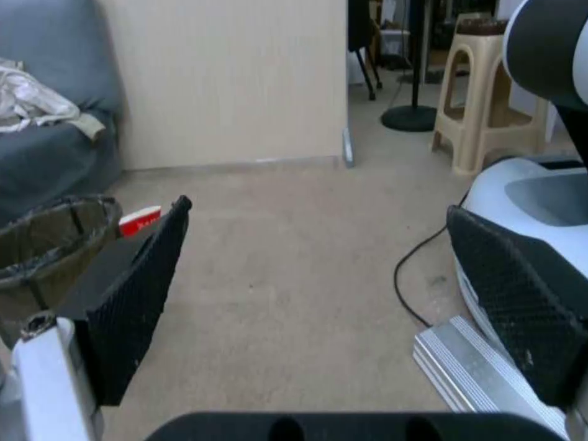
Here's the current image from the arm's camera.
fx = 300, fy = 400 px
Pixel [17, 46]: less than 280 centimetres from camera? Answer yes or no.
yes
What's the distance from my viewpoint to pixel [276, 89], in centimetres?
145.5 centimetres from the camera.
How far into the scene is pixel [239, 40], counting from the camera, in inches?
Roughly 54.7 inches.
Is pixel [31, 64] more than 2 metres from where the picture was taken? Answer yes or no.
no
